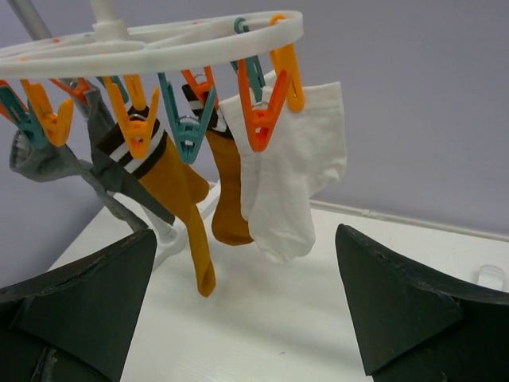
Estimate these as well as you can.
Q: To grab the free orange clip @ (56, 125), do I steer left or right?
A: left
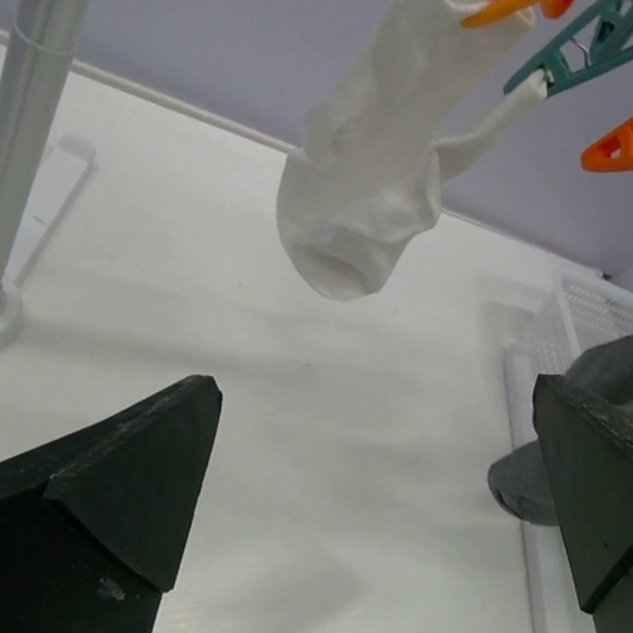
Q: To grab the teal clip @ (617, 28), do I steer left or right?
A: right
